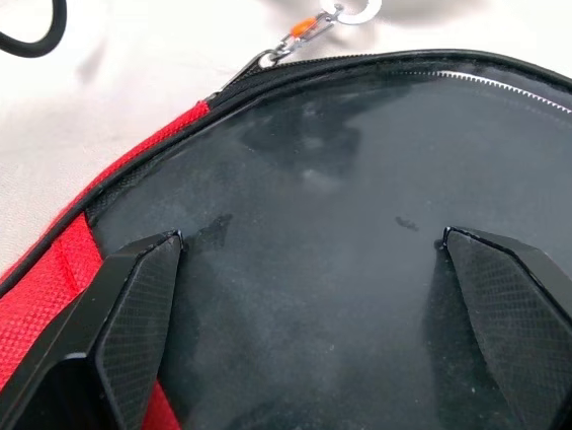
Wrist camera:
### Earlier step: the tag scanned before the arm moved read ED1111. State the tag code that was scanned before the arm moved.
The scanned tag code was ED1111.

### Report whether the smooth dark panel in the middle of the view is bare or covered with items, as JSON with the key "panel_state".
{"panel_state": "bare"}

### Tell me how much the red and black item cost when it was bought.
The photo doesn't show what it cost, so I can't tell.

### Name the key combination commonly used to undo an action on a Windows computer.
Ctrl+Z

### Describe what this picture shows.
Two black gripper fingers are held over a red and black fabric item with a smooth dark panel and zipper, resting on a pale surface.

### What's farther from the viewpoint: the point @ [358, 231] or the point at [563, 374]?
The point @ [358, 231].

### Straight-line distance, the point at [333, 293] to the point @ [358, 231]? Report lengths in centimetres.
1.8 centimetres.

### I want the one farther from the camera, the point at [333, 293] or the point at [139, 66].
The point at [139, 66].

